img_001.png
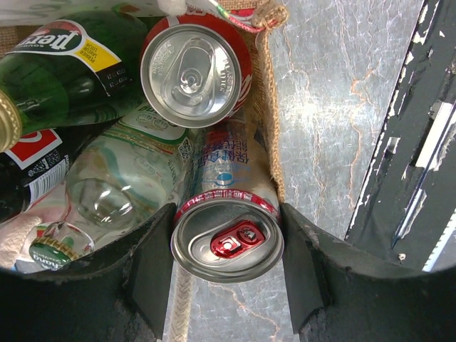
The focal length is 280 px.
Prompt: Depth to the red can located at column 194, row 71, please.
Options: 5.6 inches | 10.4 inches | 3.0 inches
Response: 5.6 inches

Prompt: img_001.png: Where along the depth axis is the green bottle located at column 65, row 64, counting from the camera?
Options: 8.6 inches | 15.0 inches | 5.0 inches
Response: 5.0 inches

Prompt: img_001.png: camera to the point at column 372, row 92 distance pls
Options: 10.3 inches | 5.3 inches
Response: 10.3 inches

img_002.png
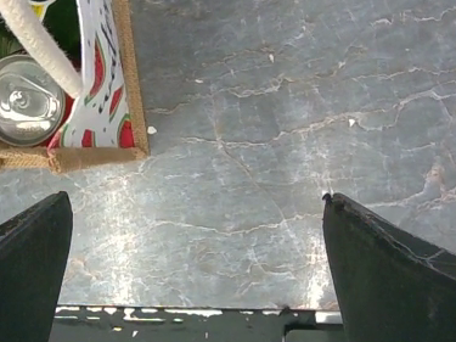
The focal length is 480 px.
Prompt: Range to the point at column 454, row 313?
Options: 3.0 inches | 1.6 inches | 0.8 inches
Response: 3.0 inches

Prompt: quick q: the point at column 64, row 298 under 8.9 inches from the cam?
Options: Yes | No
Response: No

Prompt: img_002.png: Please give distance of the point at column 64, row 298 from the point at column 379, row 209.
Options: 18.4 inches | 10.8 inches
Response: 10.8 inches

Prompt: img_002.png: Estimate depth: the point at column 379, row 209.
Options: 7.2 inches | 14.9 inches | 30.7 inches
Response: 14.9 inches

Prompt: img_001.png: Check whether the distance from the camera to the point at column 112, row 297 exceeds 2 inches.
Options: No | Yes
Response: Yes

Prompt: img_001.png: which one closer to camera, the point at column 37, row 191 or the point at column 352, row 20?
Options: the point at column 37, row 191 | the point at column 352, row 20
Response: the point at column 37, row 191

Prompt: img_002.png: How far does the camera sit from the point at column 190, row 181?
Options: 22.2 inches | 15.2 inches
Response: 15.2 inches

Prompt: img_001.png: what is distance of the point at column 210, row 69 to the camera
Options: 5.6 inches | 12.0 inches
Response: 5.6 inches

